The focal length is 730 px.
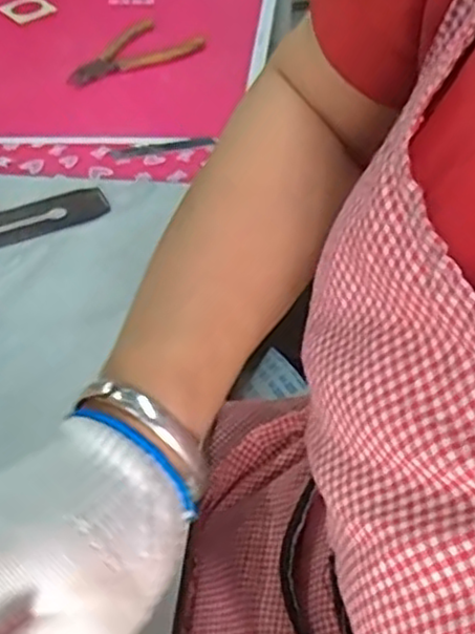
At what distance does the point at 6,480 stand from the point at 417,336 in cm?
15.2

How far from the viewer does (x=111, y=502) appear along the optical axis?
0.238 m

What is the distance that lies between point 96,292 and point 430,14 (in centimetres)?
34.4

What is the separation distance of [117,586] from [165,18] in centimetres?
83.6

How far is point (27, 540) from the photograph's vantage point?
0.217 meters

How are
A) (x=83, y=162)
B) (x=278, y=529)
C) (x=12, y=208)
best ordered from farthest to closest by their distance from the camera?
(x=83, y=162), (x=12, y=208), (x=278, y=529)

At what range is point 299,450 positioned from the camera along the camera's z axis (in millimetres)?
488

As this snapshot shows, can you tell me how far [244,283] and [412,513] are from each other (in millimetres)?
142

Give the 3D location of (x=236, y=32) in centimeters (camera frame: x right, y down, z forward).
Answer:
(-0.3, -33.2, 90.4)

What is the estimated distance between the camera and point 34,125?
0.819m

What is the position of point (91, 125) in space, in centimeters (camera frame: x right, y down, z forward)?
(-16.5, -21.1, 84.0)

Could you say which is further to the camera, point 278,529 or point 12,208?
point 12,208

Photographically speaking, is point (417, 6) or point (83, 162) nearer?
point (417, 6)

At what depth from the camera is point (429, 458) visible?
190 millimetres

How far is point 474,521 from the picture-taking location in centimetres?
17.5

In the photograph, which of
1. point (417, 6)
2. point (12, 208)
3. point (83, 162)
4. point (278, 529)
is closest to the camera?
point (417, 6)

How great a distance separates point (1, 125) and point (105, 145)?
170mm

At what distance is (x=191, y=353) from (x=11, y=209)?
1.261 feet

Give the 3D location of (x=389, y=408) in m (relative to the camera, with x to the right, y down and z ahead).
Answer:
(0.043, 0.027, 0.207)

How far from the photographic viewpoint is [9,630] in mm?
205

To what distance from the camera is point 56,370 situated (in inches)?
19.78

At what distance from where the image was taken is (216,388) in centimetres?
29.0
